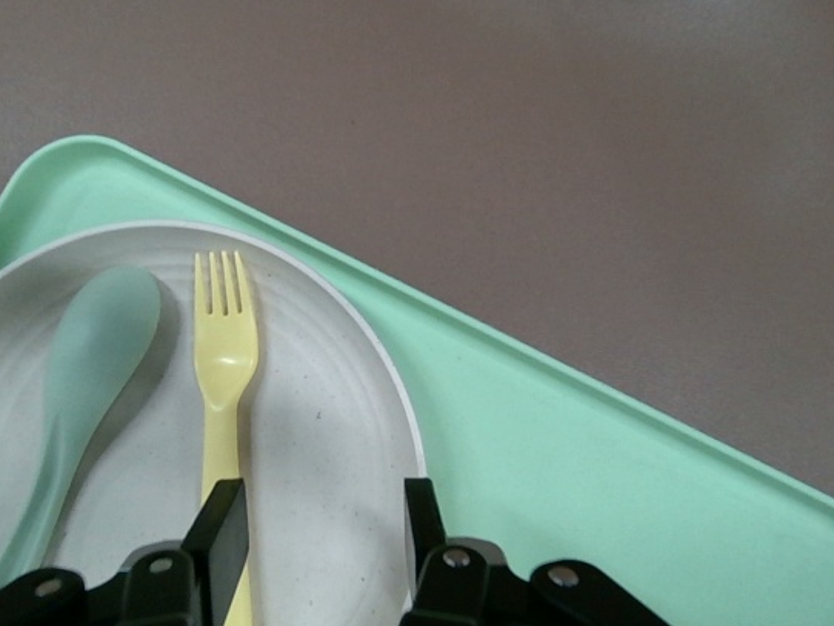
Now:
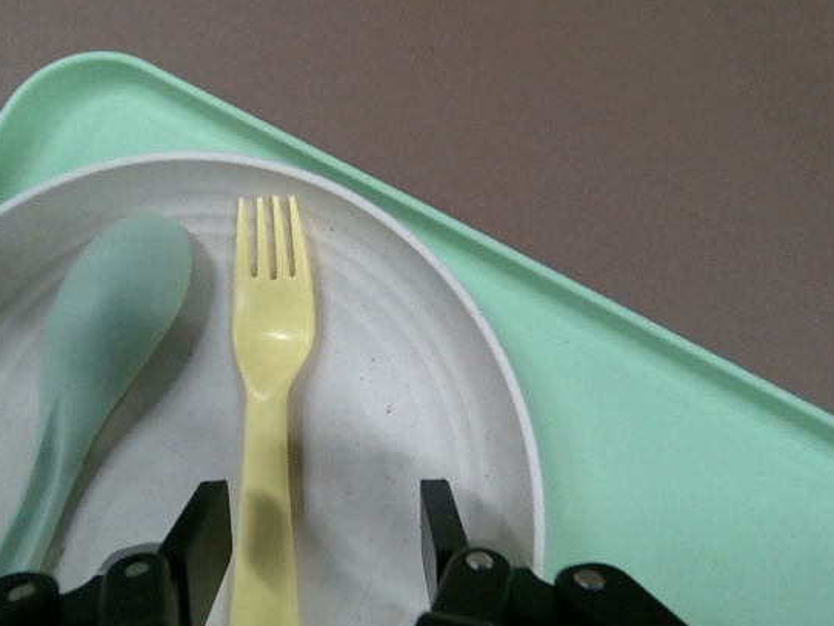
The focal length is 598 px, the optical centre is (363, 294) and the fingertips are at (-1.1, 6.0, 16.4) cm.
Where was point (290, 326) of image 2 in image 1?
[238, 353]
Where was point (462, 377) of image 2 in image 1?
[372, 389]
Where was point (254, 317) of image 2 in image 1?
[210, 345]
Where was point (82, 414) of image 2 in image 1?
[77, 425]
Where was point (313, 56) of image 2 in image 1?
[257, 131]
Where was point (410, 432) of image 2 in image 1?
[335, 434]
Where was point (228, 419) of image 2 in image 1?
[192, 426]
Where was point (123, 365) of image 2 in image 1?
[109, 386]
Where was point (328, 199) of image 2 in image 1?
[263, 254]
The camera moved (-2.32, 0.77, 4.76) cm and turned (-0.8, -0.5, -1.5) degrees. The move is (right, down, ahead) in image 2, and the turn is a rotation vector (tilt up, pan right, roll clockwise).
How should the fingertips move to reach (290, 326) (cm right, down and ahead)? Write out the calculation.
Match in image 1: (238, 353)
Lens distortion: small
With the camera's turn undone = (238, 353) rotated by (0.8, 0.5, 1.5) degrees = (242, 341)
Disparity in x = 242 - 290 = -48 px
Pixels from centre = 242 - 363 = -121 px
Depth = (focal length * move right - pixels from centre * move ahead) / disparity = (598 * (-2.32) - (-121) * 4.76) / (-48) = (-1387.36 - (-575.96)) / (-48) = -811.4 / (-48) = 16.9 cm
Right of the camera = (x - centre x) * depth / focal length = (290 - 363) * 16.9 / 598 = -2.1 cm
Down from the camera = (y - centre y) * depth / focal length = (326 - 294) * 16.9 / 598 = 0.9 cm
Offset = (right, down, depth) - fingertips = (-2.1, 0.9, 16.9) - (-1.1, 6.0, 16.4) = (-1.0, -5.1, 0.5) cm
Would closing now pinch that exact spot? no
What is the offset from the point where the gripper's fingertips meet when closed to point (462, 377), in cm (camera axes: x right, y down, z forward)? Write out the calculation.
Match in image 1: (372, 389)
Lens distortion: small
With the camera's turn undone = (372, 389) rotated by (0.8, 0.5, 1.5) degrees = (375, 381)
Disparity in x = 375 - 462 = -87 px
Pixels from centre = 375 - 363 = 12 px
Depth = (focal length * move right - pixels from centre * move ahead) / disparity = (598 * (-2.32) - 12 * 4.76) / (-87) = (-1387.36 - 57.12) / (-87) = -1444.48 / (-87) = 16.6 cm
Right of the camera = (x - centre x) * depth / focal length = (462 - 363) * 16.6 / 598 = 2.7 cm
Down from the camera = (y - centre y) * depth / focal length = (377 - 294) * 16.6 / 598 = 2.3 cm
Offset = (right, down, depth) - fingertips = (2.7, 2.3, 16.6) - (-1.1, 6.0, 16.4) = (3.8, -3.7, 0.2) cm
Would closing now pinch that exact spot? no
